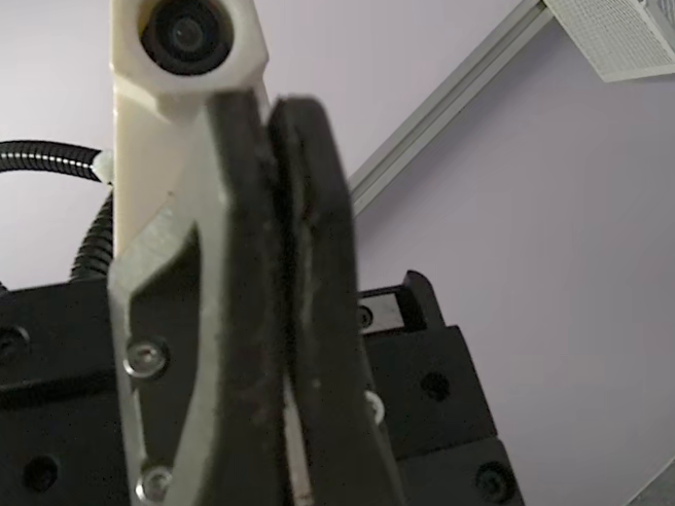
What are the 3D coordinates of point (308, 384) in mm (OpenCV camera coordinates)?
(-3, 14, 80)

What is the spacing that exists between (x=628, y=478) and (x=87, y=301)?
0.67m

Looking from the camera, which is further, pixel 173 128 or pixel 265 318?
pixel 173 128

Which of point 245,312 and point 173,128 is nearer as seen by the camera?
point 245,312

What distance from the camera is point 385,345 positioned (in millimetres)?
152

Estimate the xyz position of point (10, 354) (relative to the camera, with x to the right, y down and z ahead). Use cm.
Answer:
(-6.3, 1.9, 13.5)

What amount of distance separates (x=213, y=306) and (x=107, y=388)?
0.07 meters

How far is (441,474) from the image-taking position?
0.13m

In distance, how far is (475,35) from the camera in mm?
657

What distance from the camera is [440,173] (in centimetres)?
67.0

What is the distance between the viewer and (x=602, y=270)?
672 millimetres

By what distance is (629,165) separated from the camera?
667 millimetres

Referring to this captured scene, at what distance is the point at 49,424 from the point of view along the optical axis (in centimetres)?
13.1

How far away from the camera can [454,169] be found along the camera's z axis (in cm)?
67.0

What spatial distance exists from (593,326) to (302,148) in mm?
660

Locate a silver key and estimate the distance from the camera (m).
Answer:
[305, 488], 0.088 m

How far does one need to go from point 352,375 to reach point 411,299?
8.6cm
